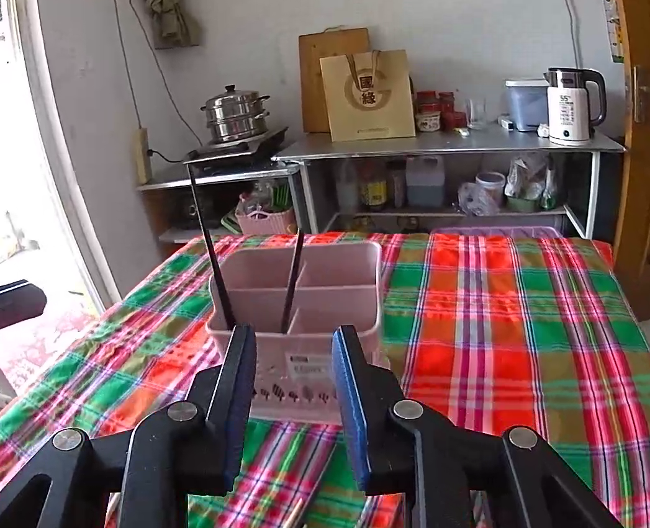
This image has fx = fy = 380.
spatial distance the pink caddy located at (297,304) to point (98,252): 4 feet.
the pink caddy located at (297,304) observed depth: 1 foot.
lens-to-point (2,61) distance: 6 feet.
point (231,118) depth (from camera): 5 feet.
